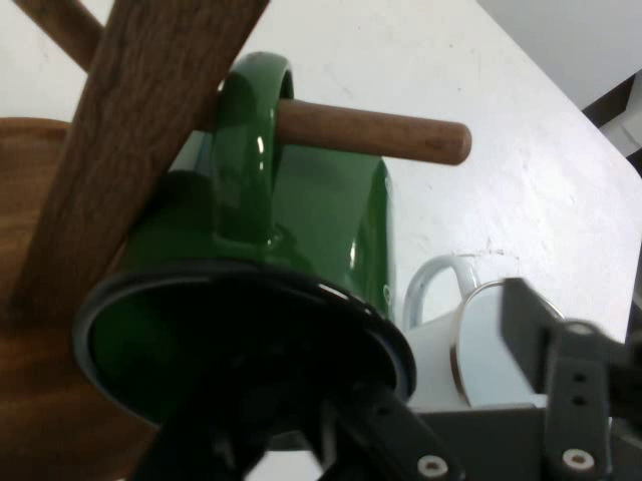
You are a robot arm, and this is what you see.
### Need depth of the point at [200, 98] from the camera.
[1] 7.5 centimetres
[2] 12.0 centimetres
[2]

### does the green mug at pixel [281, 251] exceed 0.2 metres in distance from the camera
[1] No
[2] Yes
[1]

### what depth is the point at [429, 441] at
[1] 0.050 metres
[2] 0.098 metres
[2]

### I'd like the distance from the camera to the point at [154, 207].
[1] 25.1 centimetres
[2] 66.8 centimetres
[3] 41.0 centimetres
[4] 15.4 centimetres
[4]

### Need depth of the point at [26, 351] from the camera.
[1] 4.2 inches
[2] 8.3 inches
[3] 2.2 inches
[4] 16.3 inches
[2]

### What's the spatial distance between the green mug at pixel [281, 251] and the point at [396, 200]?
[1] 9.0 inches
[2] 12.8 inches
[1]

